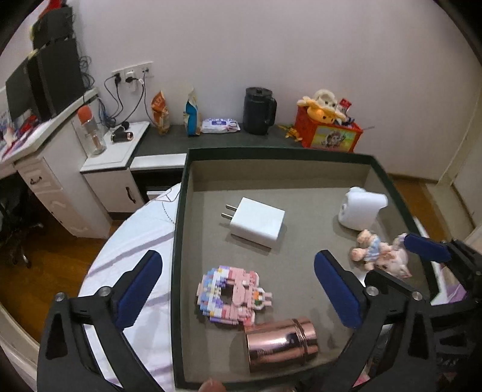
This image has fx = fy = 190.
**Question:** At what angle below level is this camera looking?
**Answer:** Approx. 50 degrees.

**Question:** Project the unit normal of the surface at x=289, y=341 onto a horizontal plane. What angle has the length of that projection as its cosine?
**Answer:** Approx. 78 degrees.

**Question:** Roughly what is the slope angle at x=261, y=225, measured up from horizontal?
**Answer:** Approx. 1 degree.

